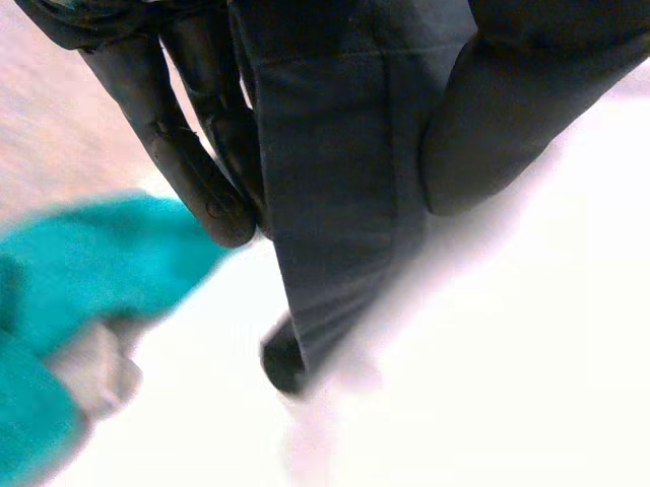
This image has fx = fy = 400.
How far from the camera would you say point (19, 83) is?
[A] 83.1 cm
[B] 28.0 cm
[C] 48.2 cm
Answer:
C
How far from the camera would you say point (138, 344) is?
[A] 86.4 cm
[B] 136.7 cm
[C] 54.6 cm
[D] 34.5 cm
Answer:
D
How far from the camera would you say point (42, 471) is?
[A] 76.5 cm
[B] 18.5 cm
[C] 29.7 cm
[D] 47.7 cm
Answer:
C
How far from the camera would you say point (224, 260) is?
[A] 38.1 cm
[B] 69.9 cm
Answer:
A
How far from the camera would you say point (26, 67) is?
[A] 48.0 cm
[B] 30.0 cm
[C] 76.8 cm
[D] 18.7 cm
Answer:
A
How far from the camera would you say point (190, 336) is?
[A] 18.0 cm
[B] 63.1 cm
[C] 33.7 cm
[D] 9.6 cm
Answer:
C
